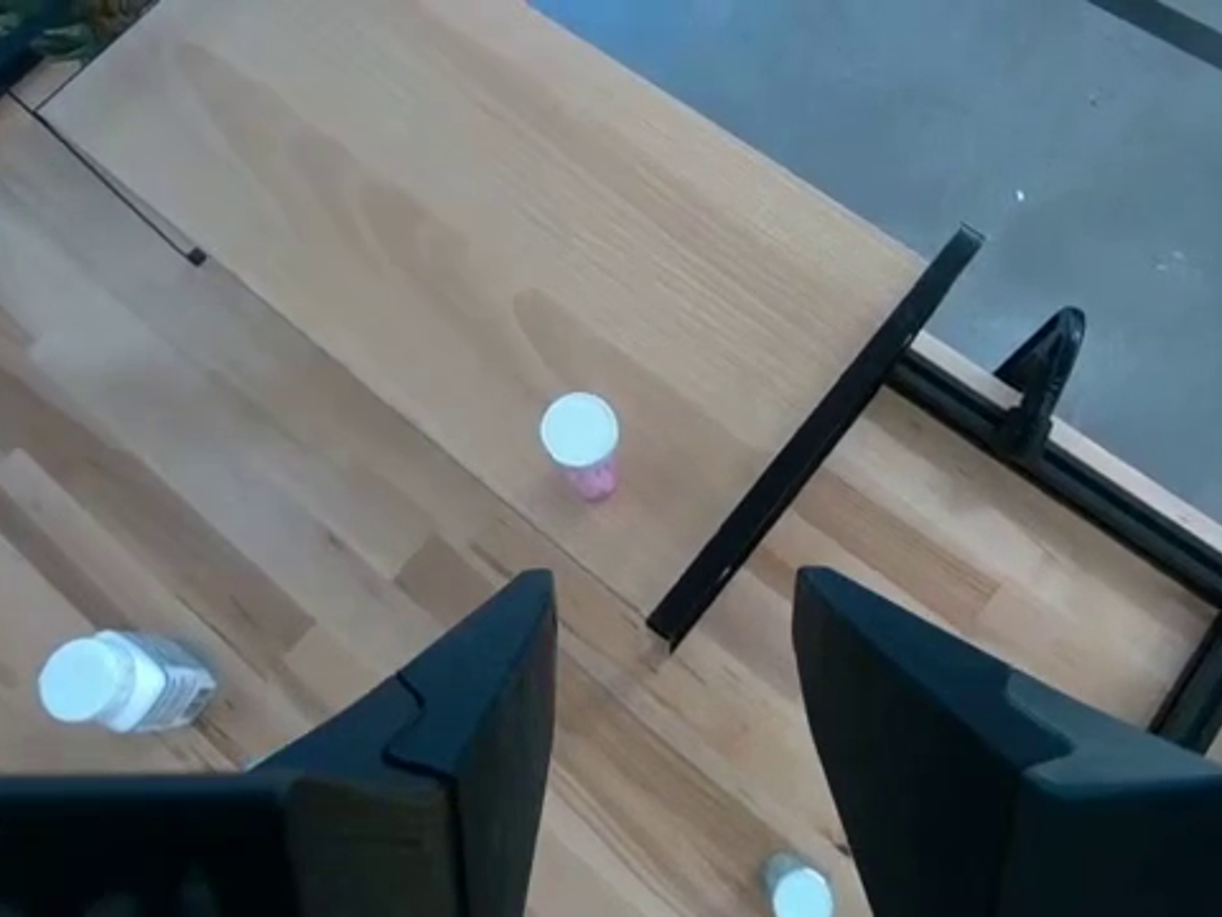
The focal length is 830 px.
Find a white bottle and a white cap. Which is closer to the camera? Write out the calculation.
White bottle: at (126, 683), depth ≈ 40.2 cm
White cap: at (579, 421), depth ≈ 28.4 cm
Comparison: 28.4 < 40.2
Answer: white cap
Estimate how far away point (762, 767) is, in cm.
45.4
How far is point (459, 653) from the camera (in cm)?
7.9
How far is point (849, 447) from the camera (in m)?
0.493
